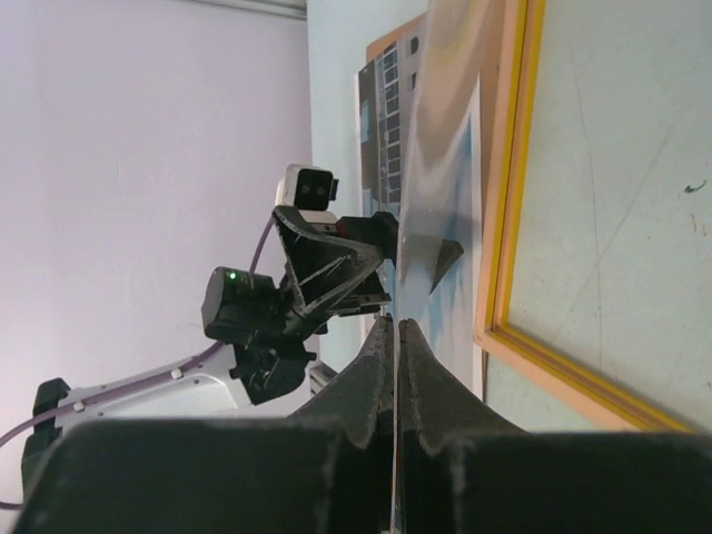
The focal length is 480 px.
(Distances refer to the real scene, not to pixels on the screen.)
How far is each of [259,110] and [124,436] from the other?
99.5 centimetres

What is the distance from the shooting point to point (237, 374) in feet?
1.663

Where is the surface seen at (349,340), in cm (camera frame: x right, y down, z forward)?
(-0.8, 11.7, 76.6)

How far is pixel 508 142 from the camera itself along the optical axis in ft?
1.202

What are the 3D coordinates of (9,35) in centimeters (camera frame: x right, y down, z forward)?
(-55.2, -37.2, 81.9)

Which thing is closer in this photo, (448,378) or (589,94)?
(448,378)

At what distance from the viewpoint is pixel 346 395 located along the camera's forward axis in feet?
0.277

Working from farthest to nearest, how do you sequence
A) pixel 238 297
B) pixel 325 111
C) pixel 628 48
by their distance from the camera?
1. pixel 325 111
2. pixel 238 297
3. pixel 628 48

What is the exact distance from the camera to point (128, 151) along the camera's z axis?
2.914 feet

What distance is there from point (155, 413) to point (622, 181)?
479mm

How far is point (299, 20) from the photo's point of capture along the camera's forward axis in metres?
0.977

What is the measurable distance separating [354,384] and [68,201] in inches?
36.26

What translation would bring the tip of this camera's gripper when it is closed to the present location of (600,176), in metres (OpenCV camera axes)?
(0.147, -0.076, 0.150)

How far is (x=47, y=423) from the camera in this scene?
490 millimetres

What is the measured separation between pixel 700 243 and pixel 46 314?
0.945 metres

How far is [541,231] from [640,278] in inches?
3.61

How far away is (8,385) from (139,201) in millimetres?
370

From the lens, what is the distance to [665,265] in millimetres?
258

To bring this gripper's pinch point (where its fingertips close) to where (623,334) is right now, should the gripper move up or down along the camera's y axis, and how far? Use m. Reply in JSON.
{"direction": "down", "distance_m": 0.026}

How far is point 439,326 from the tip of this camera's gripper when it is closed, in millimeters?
357

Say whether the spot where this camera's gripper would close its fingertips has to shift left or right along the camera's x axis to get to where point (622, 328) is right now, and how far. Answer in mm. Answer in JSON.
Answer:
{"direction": "right", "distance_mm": 156}

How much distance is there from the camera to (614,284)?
0.292 m

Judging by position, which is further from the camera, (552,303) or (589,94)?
(552,303)

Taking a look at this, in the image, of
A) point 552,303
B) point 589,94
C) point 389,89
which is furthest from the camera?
point 389,89

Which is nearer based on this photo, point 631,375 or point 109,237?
point 631,375

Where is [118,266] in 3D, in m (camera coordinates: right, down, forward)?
(-0.419, -0.001, 0.894)

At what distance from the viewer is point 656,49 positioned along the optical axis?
25.7 centimetres
